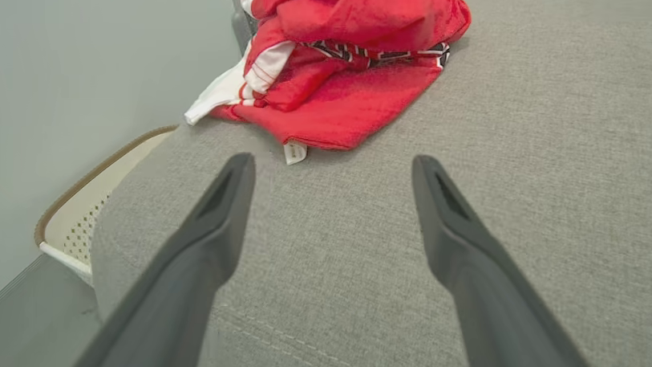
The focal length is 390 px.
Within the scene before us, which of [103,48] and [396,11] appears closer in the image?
[396,11]

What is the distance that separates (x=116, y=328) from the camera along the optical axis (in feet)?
0.204

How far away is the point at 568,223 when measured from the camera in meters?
0.211

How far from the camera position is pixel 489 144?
0.839ft

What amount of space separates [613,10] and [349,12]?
0.290 meters

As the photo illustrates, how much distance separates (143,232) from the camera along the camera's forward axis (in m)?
0.276

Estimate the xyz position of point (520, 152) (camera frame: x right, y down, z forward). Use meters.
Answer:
(0.123, -0.020, 0.247)

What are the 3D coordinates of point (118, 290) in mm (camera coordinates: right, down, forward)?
(-149, 76, 284)

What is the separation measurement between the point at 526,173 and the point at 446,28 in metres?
0.153

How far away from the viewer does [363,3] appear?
0.259 m

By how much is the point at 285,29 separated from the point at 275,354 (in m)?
0.220

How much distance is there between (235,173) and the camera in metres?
0.094

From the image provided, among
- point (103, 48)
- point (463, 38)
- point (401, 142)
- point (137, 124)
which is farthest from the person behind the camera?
point (137, 124)

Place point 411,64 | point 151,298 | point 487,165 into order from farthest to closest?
1. point 411,64
2. point 487,165
3. point 151,298

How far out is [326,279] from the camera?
22.3 cm

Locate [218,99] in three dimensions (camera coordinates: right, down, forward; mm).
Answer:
(-93, -73, 334)

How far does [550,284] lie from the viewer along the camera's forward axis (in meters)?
0.196

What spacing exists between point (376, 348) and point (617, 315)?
0.112 m

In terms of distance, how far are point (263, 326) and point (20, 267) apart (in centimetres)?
58.3

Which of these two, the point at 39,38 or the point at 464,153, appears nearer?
the point at 464,153

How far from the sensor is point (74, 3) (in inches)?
22.25

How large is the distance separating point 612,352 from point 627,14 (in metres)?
0.337

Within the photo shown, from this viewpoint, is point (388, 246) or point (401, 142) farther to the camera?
point (401, 142)
